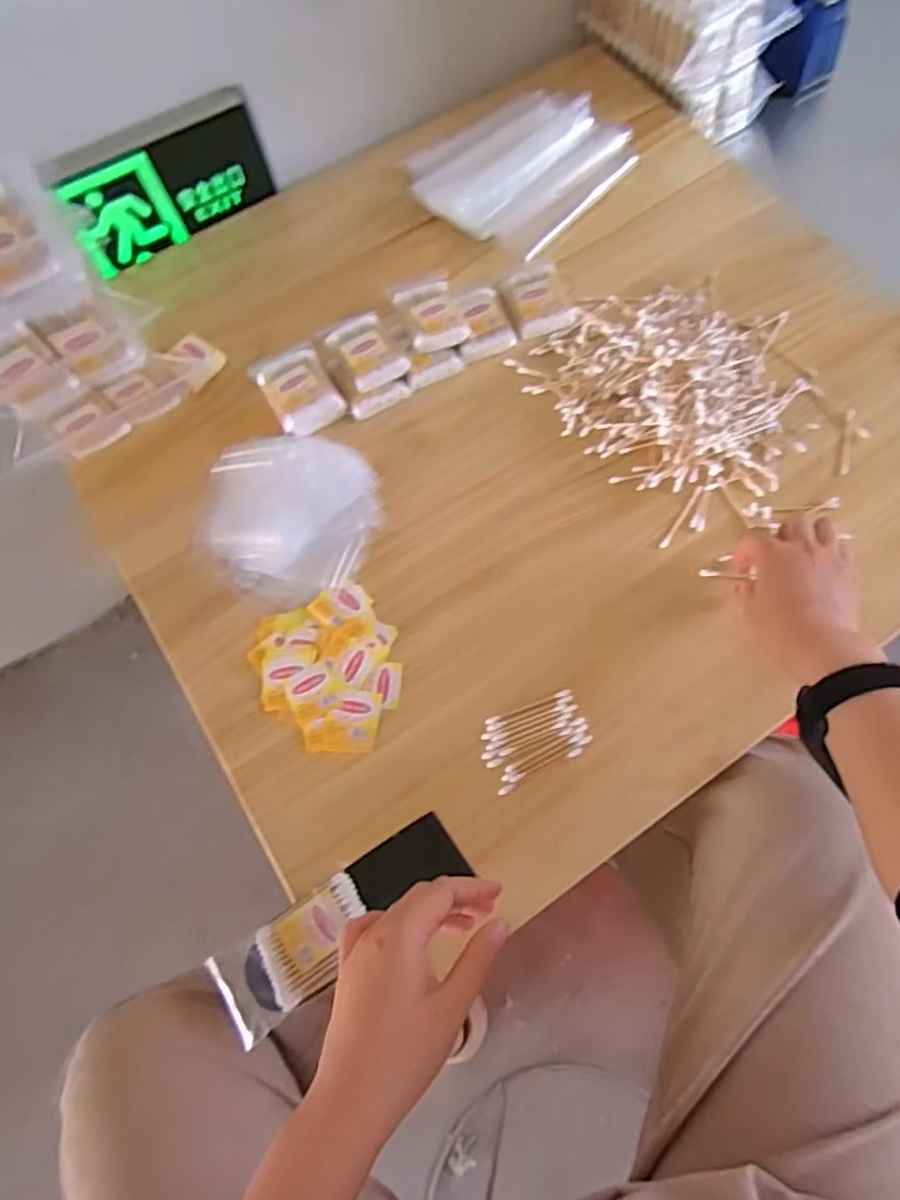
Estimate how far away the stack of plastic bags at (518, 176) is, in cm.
74.4
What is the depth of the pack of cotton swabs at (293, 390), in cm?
65.2
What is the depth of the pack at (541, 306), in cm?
68.8
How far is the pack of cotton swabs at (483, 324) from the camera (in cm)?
69.1
